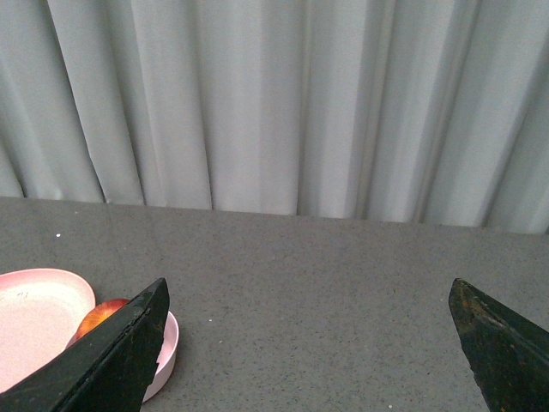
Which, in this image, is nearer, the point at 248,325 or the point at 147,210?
the point at 248,325

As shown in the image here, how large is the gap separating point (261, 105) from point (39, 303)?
446mm

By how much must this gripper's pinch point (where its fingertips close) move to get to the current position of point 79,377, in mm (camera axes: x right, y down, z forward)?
(-44, 9, -37)

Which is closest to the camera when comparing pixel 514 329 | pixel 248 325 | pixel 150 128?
pixel 514 329

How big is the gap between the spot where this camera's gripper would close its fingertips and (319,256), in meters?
0.485

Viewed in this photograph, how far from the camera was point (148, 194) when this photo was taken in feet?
2.355

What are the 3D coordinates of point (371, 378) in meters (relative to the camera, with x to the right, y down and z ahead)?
(0.110, 0.192, 0.389)

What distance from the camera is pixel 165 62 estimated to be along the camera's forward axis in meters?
0.545

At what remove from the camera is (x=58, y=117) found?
2.029ft

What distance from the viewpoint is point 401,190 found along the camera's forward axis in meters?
0.659

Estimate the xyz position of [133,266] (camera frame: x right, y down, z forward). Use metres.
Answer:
(-0.230, 0.091, 0.553)

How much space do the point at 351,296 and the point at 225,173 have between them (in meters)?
0.334

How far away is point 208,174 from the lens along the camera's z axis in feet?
2.210

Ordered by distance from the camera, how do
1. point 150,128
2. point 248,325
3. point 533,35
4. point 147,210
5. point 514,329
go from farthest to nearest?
point 147,210 > point 150,128 > point 533,35 > point 248,325 > point 514,329

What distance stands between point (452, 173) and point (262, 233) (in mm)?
385

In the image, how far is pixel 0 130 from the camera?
2.171 ft

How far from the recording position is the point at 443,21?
0.501 metres

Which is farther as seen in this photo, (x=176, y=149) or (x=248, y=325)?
(x=176, y=149)

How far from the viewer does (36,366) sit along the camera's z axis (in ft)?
1.300

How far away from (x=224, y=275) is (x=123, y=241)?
214mm

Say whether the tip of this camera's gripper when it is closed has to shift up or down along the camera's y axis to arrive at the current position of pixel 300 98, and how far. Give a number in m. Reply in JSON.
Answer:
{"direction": "up", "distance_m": 0.215}

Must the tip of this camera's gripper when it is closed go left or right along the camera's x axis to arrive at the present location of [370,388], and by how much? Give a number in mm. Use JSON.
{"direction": "right", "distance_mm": 98}

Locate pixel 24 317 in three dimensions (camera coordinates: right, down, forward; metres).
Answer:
(-0.338, 0.144, 0.456)

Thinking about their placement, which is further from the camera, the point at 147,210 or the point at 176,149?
the point at 147,210

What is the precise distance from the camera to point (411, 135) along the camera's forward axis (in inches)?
23.63

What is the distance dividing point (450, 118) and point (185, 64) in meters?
0.480

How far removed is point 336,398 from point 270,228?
13.23 inches
